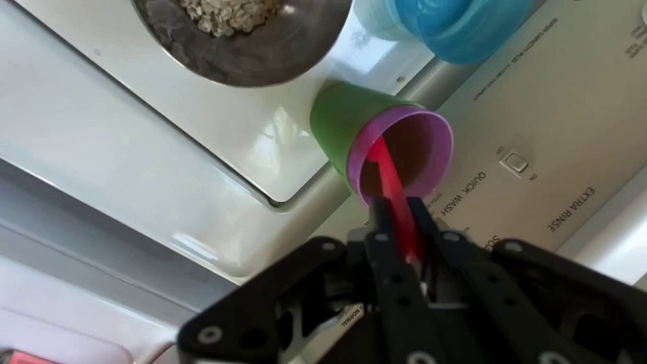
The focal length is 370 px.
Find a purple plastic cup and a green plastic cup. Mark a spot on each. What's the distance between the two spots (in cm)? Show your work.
Purple plastic cup: pixel (414, 129), depth ≈ 27.8 cm
Green plastic cup: pixel (358, 114), depth ≈ 24.7 cm
Offset across the image ≈ 4.5 cm
Depth offset = 27.8 - 24.7 = 3.1 cm
Distance = sqrt(offset across the image^2 + depth offset^2) = sqrt(4.5^2 + 3.1^2) = 5.5 cm
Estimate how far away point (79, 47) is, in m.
0.229
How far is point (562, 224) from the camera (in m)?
0.284
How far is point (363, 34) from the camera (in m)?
0.296
